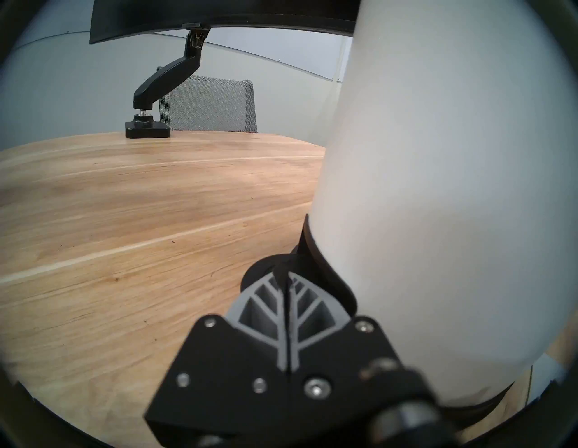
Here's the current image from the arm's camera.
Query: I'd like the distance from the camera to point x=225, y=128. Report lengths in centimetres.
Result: 101.7 cm, roughly.
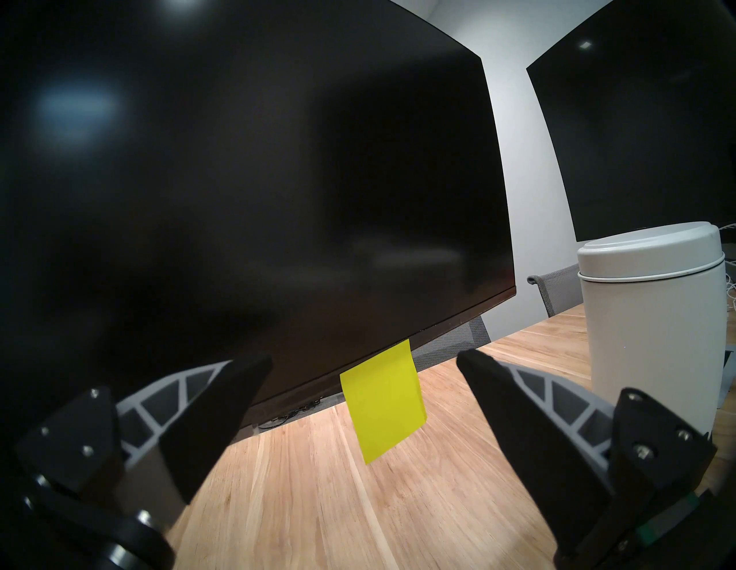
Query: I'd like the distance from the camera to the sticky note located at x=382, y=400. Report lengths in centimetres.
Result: 22.0 cm, roughly.
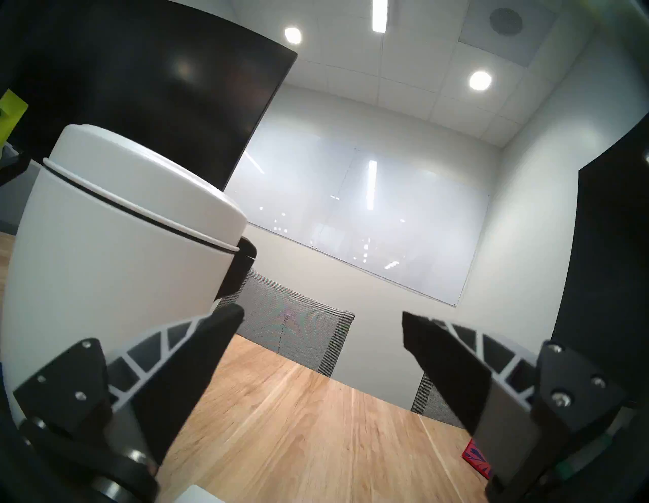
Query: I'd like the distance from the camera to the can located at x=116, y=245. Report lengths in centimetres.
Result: 11.8 cm, roughly.
